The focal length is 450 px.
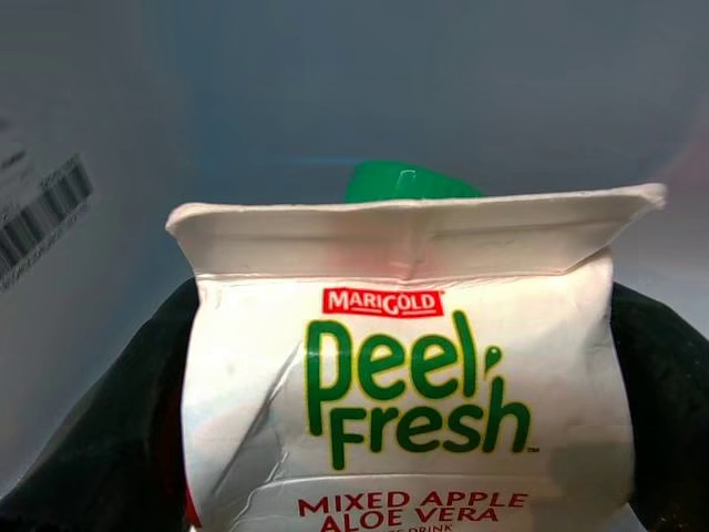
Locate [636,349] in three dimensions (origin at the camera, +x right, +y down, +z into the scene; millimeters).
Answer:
(42, 13, 66)

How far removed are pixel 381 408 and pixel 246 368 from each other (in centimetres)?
1.9

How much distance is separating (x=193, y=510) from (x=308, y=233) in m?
0.043

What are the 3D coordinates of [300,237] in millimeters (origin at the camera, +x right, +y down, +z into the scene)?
(-7, -3, 62)

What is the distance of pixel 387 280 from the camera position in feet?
0.222

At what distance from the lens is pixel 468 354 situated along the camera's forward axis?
0.202 feet

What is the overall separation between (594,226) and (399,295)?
2.9cm

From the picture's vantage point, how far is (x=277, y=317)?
0.064m

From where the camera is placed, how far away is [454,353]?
0.062 m

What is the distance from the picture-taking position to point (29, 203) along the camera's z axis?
0.140m

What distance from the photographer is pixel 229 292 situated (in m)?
0.067

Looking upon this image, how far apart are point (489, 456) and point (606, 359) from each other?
2.2 centimetres

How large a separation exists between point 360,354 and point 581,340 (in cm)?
3.2

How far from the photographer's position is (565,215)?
0.198ft

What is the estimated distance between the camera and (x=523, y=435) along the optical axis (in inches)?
2.47

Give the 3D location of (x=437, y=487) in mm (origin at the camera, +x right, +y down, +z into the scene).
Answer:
(13, 34, 66)

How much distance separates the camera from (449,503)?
0.067 meters

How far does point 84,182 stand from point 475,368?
6.23 inches
